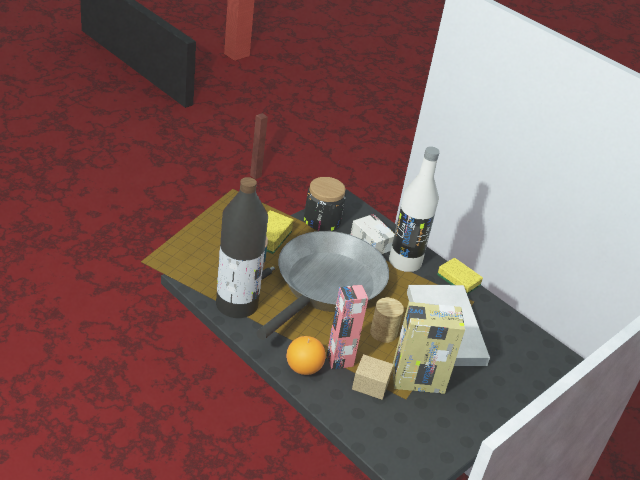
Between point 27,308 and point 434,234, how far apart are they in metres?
1.437

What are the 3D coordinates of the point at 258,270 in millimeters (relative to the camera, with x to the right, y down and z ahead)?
(-122, 60, 1781)

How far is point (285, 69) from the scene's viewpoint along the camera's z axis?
178.05 inches

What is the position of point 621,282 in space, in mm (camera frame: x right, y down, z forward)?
(685, 97, 2047)

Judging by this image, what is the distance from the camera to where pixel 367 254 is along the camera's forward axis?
200.6cm

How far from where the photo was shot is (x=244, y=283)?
1.779 metres

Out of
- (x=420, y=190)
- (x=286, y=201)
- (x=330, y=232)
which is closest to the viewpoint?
(x=420, y=190)

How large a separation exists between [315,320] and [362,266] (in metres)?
0.209

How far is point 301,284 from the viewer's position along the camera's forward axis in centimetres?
193.6

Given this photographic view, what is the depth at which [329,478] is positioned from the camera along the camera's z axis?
8.675 ft

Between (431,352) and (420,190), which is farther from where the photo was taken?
(420,190)

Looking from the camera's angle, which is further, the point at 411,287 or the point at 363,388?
the point at 411,287

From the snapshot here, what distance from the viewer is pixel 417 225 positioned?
6.356 feet

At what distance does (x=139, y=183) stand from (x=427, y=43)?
2.050m

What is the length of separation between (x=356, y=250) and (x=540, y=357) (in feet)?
1.514

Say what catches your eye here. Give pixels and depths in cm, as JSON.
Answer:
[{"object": "sponge", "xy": [460, 275], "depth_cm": 199.5}]

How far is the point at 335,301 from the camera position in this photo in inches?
75.11

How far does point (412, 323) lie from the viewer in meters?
1.633
